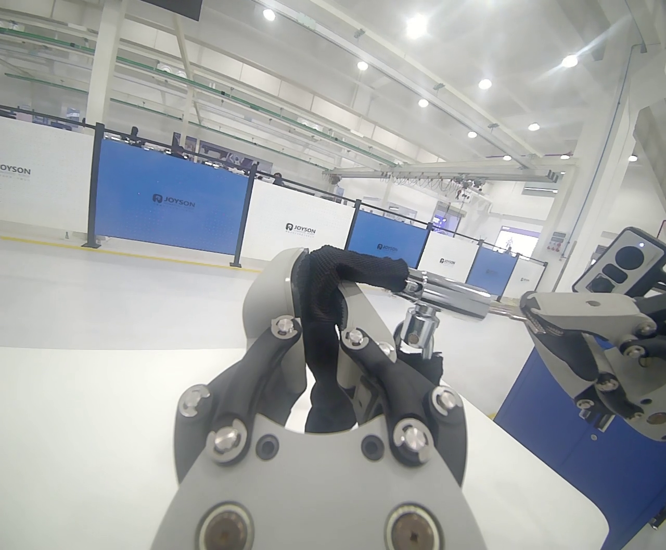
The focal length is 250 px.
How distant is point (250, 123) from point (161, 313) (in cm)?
555.8

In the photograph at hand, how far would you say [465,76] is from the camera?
406.8 centimetres

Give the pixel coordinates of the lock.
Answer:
[449,297]

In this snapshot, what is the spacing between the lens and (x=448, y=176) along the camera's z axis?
19.506 ft

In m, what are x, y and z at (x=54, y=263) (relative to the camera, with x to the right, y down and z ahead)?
(-2.206, -0.092, 1.893)

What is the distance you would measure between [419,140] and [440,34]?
2591 mm

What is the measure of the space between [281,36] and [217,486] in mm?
5869

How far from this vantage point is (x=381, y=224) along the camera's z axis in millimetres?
3651

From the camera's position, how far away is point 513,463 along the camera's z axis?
1.420ft

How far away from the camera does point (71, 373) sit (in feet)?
1.237

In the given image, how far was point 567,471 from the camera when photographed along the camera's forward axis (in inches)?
34.18

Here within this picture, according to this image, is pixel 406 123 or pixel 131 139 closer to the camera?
pixel 131 139

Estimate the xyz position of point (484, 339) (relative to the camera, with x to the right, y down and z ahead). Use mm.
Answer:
(2012, 803, 3047)

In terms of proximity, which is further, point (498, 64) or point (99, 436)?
point (498, 64)

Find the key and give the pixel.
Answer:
[506, 311]

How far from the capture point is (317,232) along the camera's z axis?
3.345 m

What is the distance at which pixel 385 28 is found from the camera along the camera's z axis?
353.6 cm

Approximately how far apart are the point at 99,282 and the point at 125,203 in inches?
39.06

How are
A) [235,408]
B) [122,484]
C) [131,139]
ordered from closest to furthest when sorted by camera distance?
[235,408] → [122,484] → [131,139]
